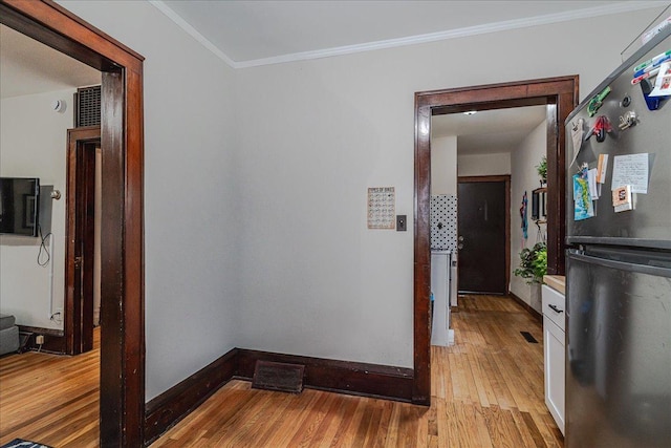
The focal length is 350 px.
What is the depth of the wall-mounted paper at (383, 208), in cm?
244.5
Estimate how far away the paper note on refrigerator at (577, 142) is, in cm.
139.8
